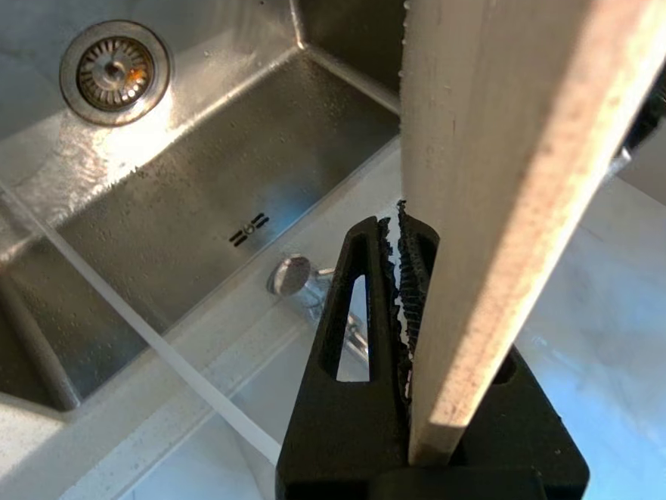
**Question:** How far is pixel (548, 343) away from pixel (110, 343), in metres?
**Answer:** 0.490 metres

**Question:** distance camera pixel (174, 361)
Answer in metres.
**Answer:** 0.529 metres

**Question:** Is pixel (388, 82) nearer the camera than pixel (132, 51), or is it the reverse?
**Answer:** pixel (132, 51)

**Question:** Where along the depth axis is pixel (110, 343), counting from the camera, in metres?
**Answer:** 0.500 metres

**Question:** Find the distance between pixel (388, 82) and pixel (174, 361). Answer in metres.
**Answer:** 0.405 metres

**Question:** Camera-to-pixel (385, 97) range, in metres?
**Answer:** 0.593 metres

